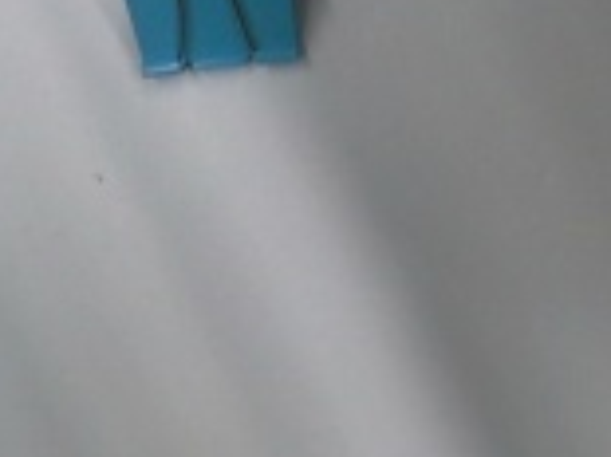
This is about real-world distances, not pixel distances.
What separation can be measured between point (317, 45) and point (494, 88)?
49mm

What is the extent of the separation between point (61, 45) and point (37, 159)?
3.2 centimetres

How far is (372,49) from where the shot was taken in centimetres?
23.3

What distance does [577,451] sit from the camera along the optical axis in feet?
0.748

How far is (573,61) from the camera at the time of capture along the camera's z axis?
230mm

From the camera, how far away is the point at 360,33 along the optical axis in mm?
233

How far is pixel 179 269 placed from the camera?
0.235 meters

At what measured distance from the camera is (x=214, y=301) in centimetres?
23.4

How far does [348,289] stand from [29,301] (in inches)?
3.47

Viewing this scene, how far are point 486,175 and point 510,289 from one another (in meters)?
0.031

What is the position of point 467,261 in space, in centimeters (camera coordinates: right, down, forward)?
(4.4, 0.9, 23.1)

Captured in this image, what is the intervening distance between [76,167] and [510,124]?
118 mm

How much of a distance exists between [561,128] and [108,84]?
12.2cm

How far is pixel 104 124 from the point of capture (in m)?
0.237

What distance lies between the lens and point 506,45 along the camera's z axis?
0.231 metres

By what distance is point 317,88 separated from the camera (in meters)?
0.234

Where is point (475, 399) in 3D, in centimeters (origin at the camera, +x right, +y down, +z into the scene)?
(4.6, 4.7, 23.0)

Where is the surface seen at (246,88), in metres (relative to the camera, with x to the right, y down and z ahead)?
(-0.016, -0.037, 0.235)
